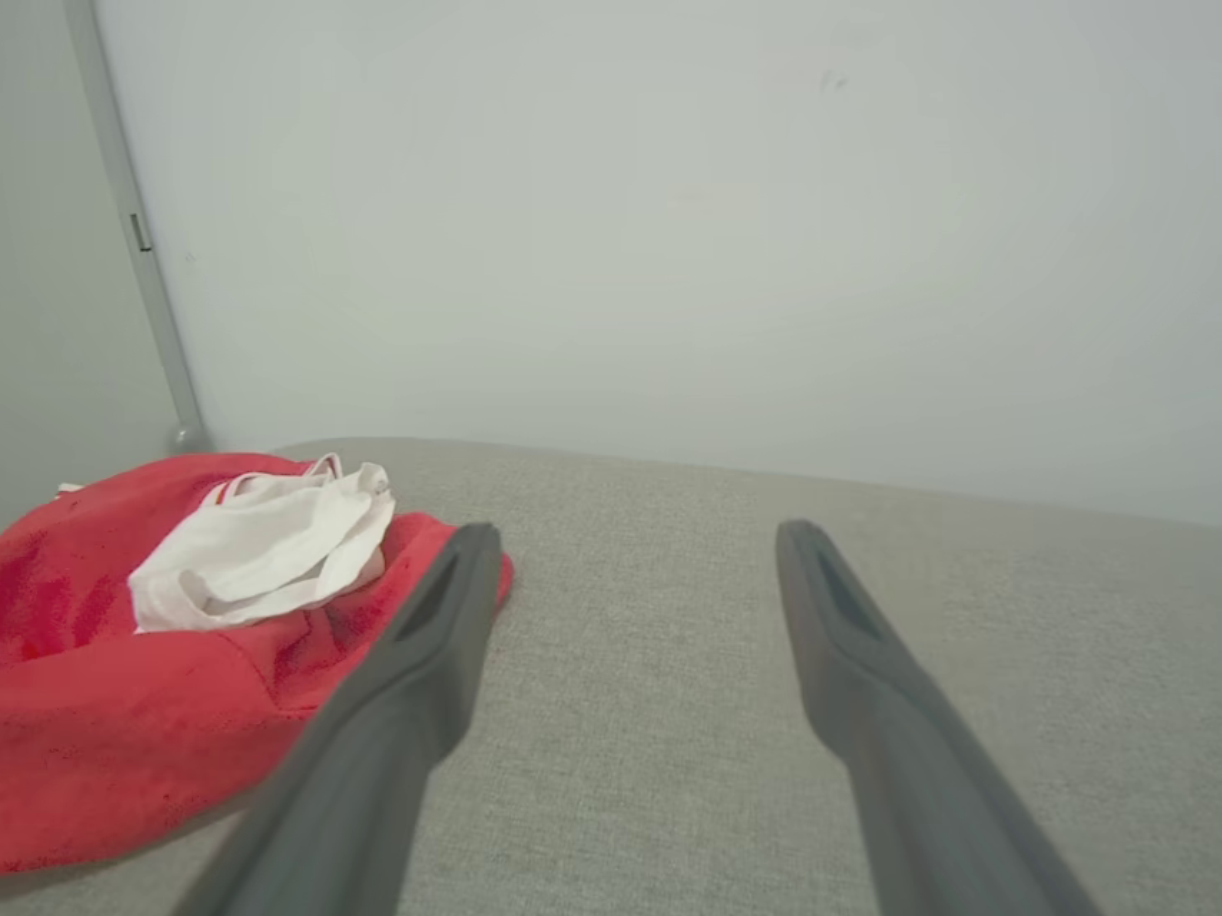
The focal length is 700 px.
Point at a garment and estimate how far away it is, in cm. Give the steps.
Pixel: (275, 546)
Edges: (128, 579), (394, 510)
Size in the image = sqrt((394 - 128)^2 + (579 - 510)^2) = 275 px
True size ≈ 10.8 cm
Distance = focal length * true size / size in the image = 700 * 10.8 / 275 = 27.5 cm
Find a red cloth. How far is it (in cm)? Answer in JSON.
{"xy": [27, 734], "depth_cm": 20.2}
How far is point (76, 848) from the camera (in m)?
0.207
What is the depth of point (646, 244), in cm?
62.9
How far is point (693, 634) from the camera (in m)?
0.319
